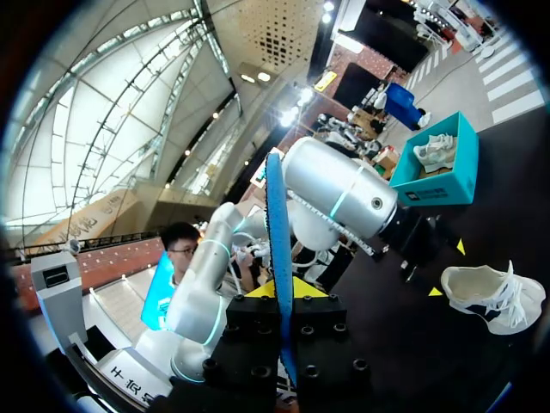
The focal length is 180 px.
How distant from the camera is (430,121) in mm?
1960

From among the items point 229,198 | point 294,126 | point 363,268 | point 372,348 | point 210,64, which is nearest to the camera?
point 372,348

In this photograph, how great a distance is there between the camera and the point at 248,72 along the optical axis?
213.55 inches

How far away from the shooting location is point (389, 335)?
14.77 inches

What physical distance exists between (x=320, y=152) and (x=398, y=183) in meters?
0.60

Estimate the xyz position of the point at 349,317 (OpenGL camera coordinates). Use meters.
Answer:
(0.252, -0.430, -0.612)

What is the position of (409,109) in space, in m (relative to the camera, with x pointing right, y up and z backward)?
(2.101, 1.751, -2.214)

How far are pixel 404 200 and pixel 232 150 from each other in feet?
23.20

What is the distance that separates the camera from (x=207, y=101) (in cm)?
470.7

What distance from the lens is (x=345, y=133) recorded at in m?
4.05

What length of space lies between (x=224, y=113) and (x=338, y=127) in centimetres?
419.0

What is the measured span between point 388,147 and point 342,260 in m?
2.02

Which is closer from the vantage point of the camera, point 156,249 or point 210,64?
point 156,249

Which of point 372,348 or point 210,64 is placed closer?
point 372,348

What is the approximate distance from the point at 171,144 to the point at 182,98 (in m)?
1.46

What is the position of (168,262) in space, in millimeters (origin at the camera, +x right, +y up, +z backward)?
(-951, -408, -1179)

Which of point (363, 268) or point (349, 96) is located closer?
point (363, 268)

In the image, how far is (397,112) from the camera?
236.6cm

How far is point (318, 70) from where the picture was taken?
5177mm

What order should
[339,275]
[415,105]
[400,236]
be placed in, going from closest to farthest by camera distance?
[400,236] < [339,275] < [415,105]

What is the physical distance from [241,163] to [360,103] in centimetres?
532.9

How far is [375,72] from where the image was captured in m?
4.49

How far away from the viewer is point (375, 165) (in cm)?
263.4
